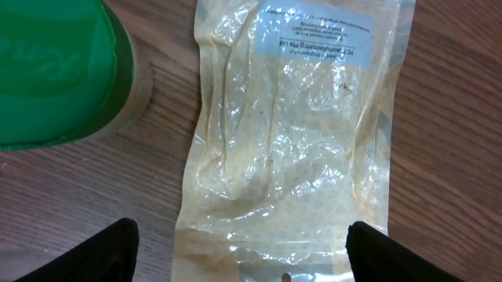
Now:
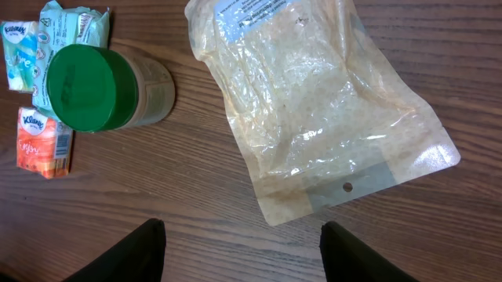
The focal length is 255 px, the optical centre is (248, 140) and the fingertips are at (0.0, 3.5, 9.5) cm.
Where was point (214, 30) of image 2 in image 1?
[244, 24]
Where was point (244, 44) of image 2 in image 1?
[269, 66]
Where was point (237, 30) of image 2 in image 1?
[272, 46]
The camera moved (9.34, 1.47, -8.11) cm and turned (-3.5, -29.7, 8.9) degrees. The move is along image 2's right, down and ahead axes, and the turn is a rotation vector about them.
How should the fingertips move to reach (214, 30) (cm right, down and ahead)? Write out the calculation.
Match in image 1: (244, 24)
Lens distortion: small
Without the rotation = (244, 24) rotated by (3.5, 29.7, -8.9) degrees = (366, -20)
Parallax in x = 366 - 214 = 152 px
Pixels from centre = 366 - 248 = 118 px
Depth = (focal length · move right - pixels from centre · move ahead) / parallax = (255 · 9.34 - 118 · (-8.11)) / 152 = (2381.7 - (-956.98)) / 152 = 3338.68 / 152 = 22.0 cm
Right of the camera = (x - centre x) · depth / focal length = (214 - 248) · 22.0 / 255 = -2.9 cm
Down from the camera = (y - centre y) · depth / focal length = (30 - 140) · 22.0 / 255 = -9.5 cm
From the fingertips = (right, down, depth) - fingertips = (-2.9, -9.5, 22.0) - (0.0, 3.5, 9.5) = (-2.9, -13.0, 12.5) cm
Between the fingers? no
